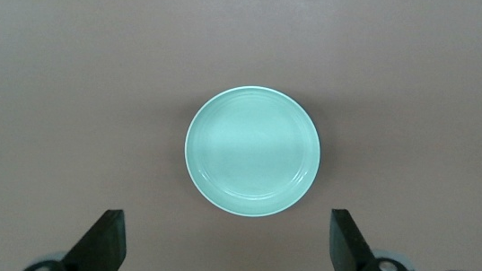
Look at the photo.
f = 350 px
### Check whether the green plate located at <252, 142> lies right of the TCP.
Yes

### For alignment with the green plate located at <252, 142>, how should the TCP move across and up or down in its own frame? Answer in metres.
Right: 0.013 metres, down: 0.054 metres

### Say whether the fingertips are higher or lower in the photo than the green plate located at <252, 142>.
Lower

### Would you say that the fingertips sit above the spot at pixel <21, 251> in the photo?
Yes

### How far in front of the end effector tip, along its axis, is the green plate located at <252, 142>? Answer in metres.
0.355 metres

